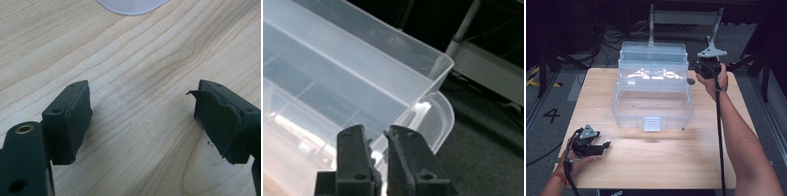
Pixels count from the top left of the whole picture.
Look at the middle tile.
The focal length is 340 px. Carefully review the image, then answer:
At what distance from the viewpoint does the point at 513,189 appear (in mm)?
1456

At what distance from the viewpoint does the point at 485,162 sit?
153.5 cm

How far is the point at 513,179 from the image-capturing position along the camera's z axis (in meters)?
1.504

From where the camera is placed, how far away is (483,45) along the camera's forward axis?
168.4 centimetres

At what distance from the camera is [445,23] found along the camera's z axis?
1869 millimetres

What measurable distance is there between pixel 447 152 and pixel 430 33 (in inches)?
28.52

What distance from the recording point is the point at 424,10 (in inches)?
73.62

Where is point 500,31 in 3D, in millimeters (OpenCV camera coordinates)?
(475, -296, 1634)

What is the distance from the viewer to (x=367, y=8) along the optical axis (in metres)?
1.899

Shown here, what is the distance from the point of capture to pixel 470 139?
163.2 cm

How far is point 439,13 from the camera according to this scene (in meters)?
1.847

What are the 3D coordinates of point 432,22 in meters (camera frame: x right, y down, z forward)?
(0.199, -0.401, 1.889)

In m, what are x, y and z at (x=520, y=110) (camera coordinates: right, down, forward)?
(0.672, 0.073, 1.908)
